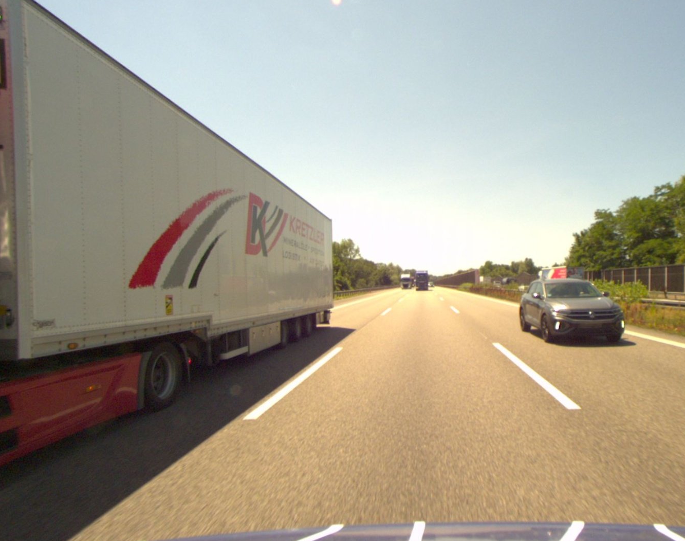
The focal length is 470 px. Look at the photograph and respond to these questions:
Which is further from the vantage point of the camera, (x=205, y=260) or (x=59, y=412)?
(x=205, y=260)

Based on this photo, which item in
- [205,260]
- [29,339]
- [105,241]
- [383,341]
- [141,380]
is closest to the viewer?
[29,339]

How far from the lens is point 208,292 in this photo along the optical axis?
296 inches

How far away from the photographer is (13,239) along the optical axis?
14.8 ft

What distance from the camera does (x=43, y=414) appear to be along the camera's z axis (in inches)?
177

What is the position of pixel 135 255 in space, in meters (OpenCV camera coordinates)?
(-2.26, -0.15, 5.83)

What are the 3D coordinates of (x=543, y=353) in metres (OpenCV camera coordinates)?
(4.49, 1.82, 9.64)

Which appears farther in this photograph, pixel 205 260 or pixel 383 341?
pixel 383 341

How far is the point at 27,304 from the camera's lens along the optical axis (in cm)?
443

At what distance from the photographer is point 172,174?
6.69 m

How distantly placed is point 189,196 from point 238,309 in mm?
2336

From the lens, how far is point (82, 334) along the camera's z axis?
16.2 feet

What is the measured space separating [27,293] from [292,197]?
835cm

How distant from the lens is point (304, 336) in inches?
557

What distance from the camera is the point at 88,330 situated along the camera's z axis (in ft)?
16.4

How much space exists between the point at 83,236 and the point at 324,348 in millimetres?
7982

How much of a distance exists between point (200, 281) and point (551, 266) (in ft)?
235

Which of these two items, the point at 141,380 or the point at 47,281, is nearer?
the point at 47,281

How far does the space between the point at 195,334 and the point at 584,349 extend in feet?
26.5

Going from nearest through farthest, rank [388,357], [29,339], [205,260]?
1. [29,339]
2. [205,260]
3. [388,357]

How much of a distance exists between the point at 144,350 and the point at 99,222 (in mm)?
1569

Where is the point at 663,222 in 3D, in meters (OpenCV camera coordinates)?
(42.94, -6.42, 56.19)

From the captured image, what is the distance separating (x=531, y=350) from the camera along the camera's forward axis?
404 inches
